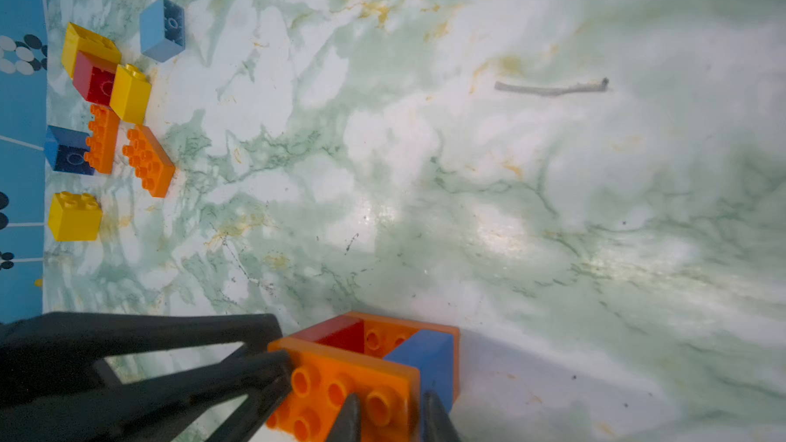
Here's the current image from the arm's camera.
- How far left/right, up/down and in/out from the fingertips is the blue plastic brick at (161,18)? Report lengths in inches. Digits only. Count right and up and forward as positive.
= [-7.0, +5.2, +8.3]
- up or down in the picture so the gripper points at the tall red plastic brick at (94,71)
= up
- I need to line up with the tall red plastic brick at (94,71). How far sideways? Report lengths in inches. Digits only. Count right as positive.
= -10.4
